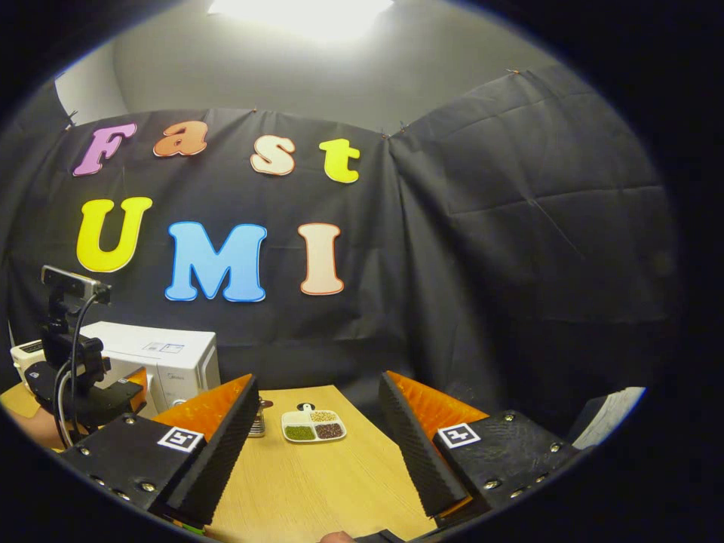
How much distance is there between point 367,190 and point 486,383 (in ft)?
3.29

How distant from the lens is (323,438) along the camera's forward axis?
0.43m

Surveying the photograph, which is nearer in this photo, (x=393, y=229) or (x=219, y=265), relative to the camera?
(x=219, y=265)

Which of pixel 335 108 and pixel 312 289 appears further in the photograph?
pixel 335 108

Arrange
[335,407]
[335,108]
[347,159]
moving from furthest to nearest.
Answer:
[335,108] > [347,159] > [335,407]

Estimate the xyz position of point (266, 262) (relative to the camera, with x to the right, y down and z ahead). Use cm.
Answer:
(-33.1, -3.9, 79.1)

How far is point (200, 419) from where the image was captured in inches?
2.80

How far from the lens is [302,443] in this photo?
409 mm

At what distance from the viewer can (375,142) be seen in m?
1.14

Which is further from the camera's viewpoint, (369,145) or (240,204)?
(369,145)

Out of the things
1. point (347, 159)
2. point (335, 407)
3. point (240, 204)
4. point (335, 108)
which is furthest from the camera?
point (335, 108)

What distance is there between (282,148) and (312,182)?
0.763 feet

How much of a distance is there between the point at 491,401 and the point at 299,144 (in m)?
1.39

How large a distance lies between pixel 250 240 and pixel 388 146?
93.9 centimetres

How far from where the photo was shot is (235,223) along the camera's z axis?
29.50 inches

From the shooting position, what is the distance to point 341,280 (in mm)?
917

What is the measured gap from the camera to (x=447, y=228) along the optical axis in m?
0.88

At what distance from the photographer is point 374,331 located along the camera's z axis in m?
0.93

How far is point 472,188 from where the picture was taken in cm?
78.1

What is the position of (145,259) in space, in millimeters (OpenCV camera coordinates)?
(-712, -54, 564)

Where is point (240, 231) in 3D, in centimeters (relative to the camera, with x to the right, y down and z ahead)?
(-41.9, -16.5, 75.7)

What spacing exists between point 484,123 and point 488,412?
3.878ft

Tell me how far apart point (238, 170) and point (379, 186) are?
2.074ft
